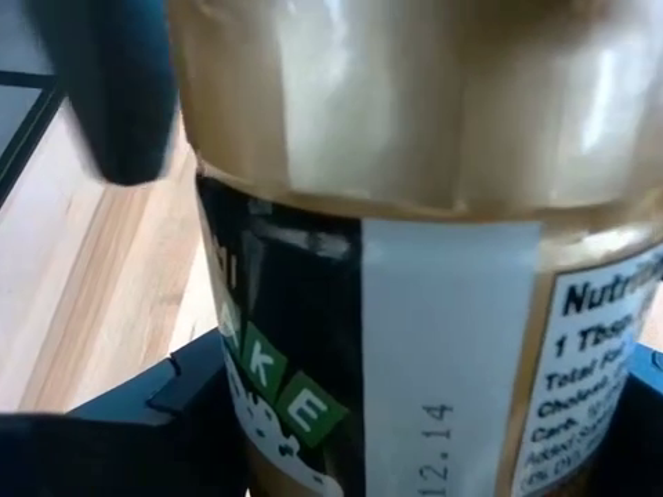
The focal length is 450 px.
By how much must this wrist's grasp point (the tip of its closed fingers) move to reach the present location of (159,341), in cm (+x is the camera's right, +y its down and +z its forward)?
(-12.1, 3.8, 16.7)

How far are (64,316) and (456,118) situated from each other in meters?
0.304

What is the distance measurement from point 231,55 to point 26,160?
14.62 inches

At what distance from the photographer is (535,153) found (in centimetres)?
4.0

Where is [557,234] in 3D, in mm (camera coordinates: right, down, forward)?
(23, -1, 43)

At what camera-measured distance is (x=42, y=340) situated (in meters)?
0.277

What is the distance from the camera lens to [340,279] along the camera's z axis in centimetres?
4.7

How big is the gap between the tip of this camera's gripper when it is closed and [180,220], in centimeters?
24.7

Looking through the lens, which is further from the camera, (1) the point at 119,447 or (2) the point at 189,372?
(2) the point at 189,372

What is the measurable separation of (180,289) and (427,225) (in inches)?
10.70

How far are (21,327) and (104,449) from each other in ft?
0.950

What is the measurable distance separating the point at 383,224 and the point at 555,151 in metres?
0.018

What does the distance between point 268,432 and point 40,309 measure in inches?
10.99

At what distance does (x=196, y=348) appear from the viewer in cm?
7.8

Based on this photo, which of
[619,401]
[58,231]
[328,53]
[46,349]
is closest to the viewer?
[328,53]

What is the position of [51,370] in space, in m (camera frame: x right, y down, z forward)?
(-0.159, 0.070, 0.267)

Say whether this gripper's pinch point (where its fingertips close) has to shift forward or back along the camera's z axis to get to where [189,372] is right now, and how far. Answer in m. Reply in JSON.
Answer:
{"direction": "back", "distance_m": 0.038}

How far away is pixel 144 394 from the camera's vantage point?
0.064 metres

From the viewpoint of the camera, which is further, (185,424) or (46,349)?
(46,349)

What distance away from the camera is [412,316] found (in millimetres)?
47

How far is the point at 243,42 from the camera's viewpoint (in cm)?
4.3

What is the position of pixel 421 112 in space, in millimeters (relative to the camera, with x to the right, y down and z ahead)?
(8, -12, 40)

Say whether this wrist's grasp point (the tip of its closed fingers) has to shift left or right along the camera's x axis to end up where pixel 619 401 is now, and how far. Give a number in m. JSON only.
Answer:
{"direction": "right", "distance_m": 0.026}

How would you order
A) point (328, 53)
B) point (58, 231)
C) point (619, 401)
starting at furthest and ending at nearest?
point (58, 231) → point (619, 401) → point (328, 53)

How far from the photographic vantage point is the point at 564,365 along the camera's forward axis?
0.166 ft

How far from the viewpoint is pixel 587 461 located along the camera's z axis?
0.201ft

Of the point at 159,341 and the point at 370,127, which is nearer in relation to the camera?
the point at 370,127
